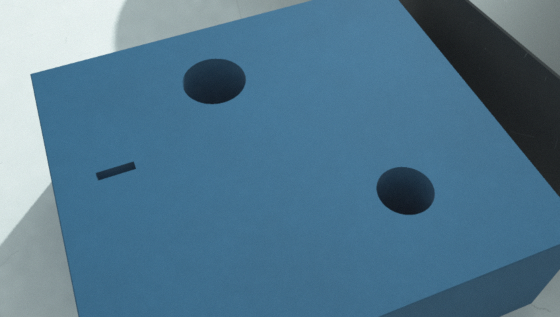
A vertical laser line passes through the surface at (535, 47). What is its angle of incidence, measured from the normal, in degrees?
0°

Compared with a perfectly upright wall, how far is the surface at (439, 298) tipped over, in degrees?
0°

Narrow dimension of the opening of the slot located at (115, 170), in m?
0.004m

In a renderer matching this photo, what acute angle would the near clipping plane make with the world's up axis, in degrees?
53°

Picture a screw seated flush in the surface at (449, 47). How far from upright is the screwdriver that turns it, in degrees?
90°

